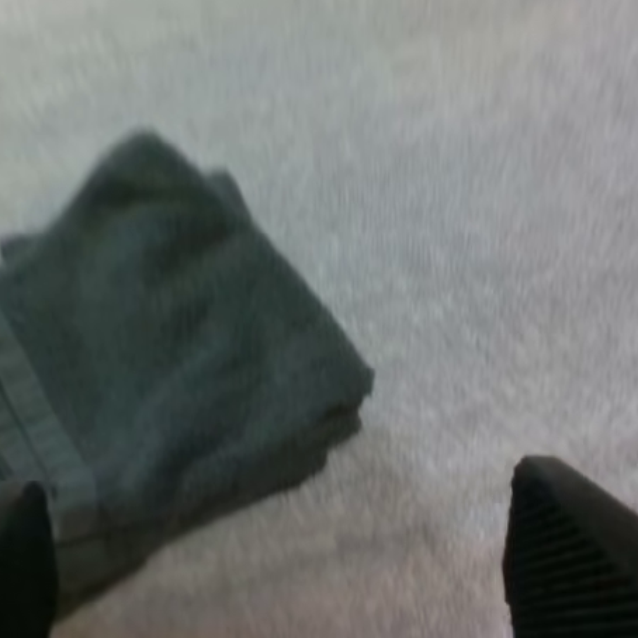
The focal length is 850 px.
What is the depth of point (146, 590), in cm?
36.3
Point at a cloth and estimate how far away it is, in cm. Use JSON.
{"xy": [144, 364], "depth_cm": 34.4}
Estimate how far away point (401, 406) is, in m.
0.378
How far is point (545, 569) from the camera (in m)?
0.092
